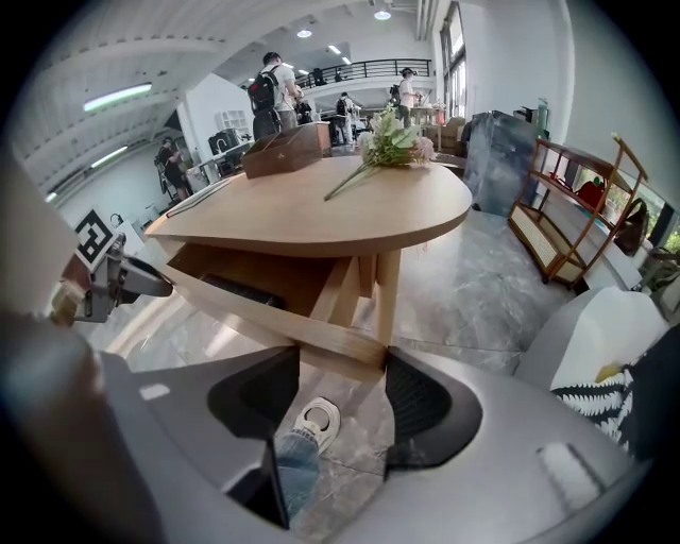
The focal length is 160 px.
By what amount is the spot at x=250, y=174 deeper than the spot at x=366, y=155?
Answer:
10.4 centimeters
Tell me which of the spot at x=302, y=222 and the spot at x=449, y=155 sits nearer to the lens.
Answer:
the spot at x=302, y=222
Is the spot at x=361, y=214 at a shallower depth than the spot at x=429, y=342? (Y/N)
Answer:
Y
How far away does the spot at x=315, y=177 sit from the point where this was shot?
Answer:
27.3 centimeters
